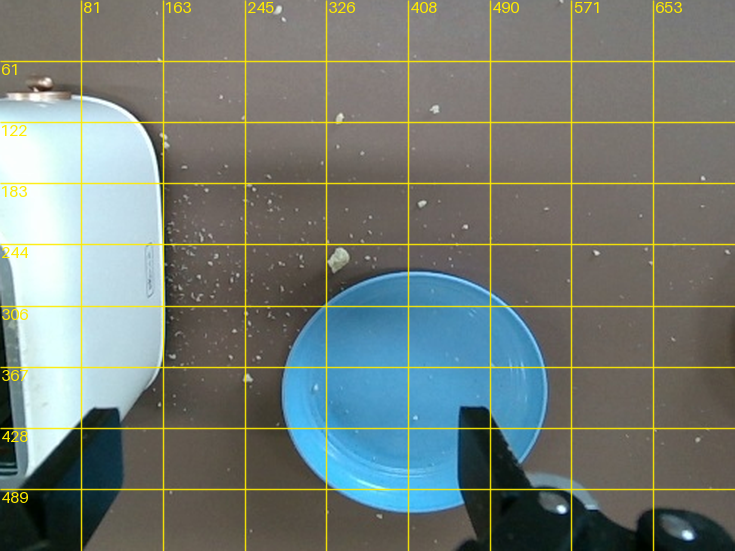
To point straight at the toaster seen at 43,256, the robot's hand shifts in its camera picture up.
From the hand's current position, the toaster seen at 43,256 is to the left.
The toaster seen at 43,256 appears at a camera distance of twenty-seven centimetres.
